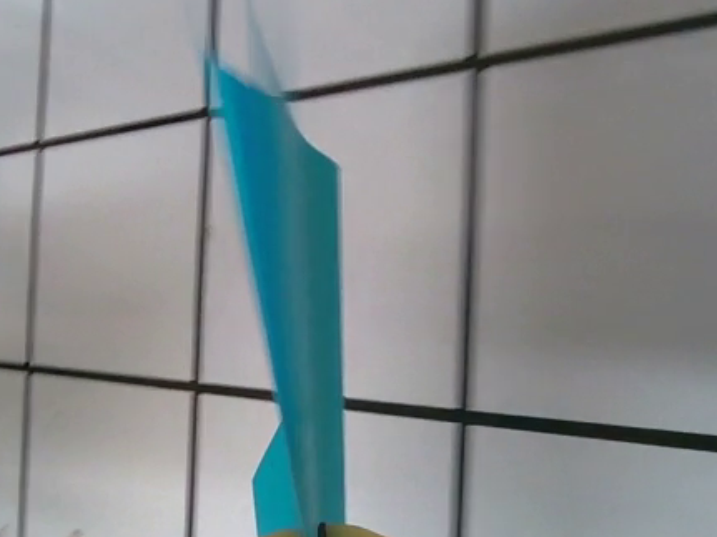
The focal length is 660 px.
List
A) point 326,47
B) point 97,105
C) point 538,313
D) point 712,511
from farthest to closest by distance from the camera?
1. point 97,105
2. point 326,47
3. point 538,313
4. point 712,511

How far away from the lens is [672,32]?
0.171 metres

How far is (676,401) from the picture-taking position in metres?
0.161

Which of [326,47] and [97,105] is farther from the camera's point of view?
[97,105]

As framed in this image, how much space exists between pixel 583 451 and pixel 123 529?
174mm

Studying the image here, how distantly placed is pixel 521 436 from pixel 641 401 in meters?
0.031

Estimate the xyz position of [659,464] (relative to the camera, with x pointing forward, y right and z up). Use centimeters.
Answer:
(16.1, 7.3, -4.8)

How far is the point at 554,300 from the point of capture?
17.7cm

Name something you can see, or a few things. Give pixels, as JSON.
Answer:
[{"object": "paper plane", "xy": [291, 300]}]

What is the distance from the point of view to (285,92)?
226mm

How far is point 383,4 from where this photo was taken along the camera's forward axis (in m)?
0.211

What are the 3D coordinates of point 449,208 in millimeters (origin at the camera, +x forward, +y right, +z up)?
(193, 26, 17)

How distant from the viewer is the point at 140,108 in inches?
10.19

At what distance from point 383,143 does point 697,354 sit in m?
0.104

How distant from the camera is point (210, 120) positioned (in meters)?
0.240

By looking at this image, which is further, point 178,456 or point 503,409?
point 178,456

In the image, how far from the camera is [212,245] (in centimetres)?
23.4

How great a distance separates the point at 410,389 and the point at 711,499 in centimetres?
7.9
